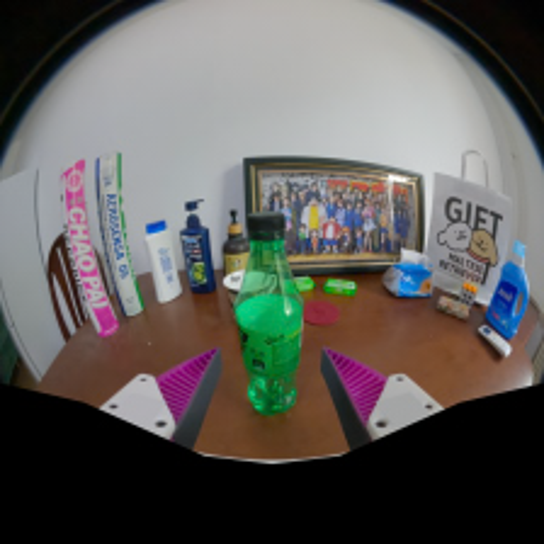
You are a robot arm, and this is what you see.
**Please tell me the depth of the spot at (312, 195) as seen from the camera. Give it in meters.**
About 0.589 meters

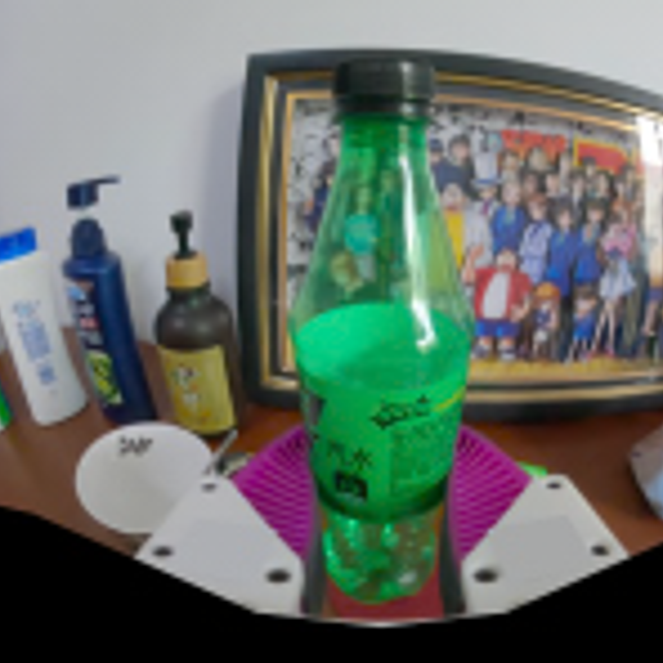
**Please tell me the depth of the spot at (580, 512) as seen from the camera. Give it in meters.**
About 0.078 meters

